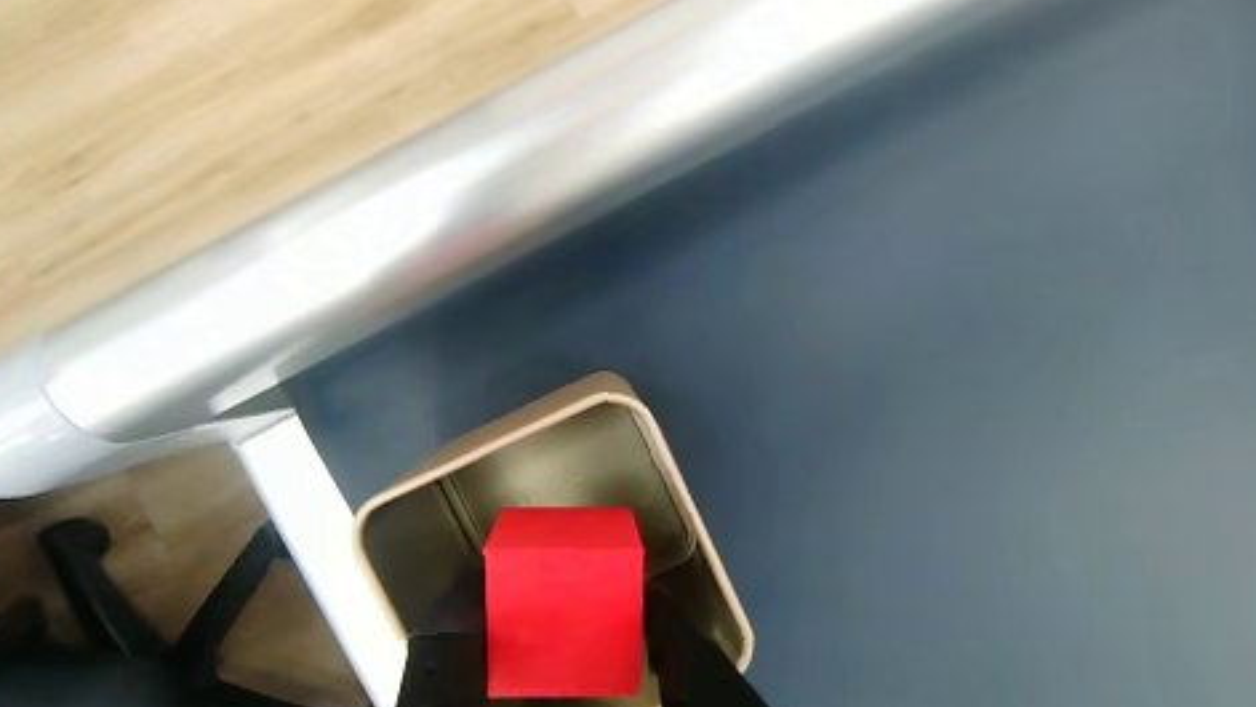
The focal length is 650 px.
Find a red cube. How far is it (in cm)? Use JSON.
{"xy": [561, 604], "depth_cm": 13.7}
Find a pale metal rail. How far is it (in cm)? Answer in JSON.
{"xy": [638, 108], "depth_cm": 11.4}
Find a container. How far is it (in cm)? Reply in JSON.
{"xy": [425, 540], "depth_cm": 17.7}
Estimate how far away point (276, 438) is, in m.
0.216
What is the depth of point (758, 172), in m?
0.200
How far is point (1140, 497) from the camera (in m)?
0.210
